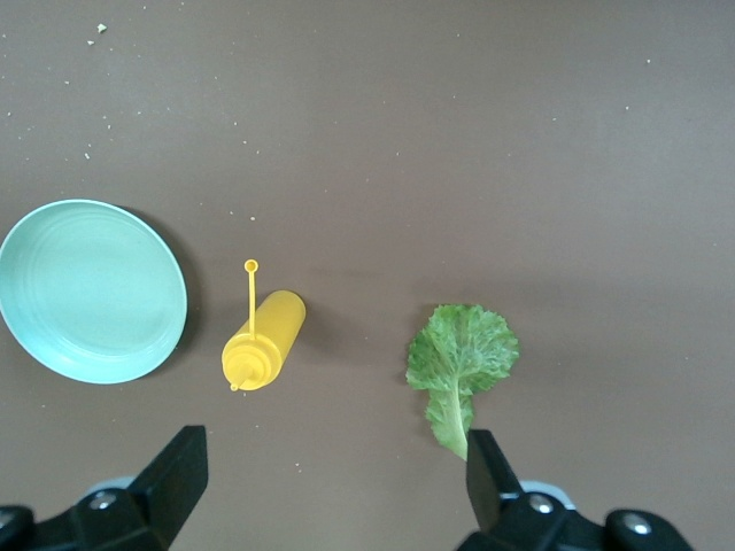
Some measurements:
> A horizontal scan of the image sees the yellow bottle at <254, 356> before the lettuce leaf. At which edge, left or right, does the scan finish?
A. left
B. right
B. right
> If this photo were mirrored horizontally, on which side of the gripper would the yellow bottle at <254, 356> appear, left or right?
A. left
B. right
B. right
> After spinning the image a half circle, would the mint-green plate at <93, 289> lie right or left of centre?
A. right
B. left
A. right
> In the camera image, which side of the lettuce leaf, left or right, is the one farther from the gripper?
A. left
B. right
B. right
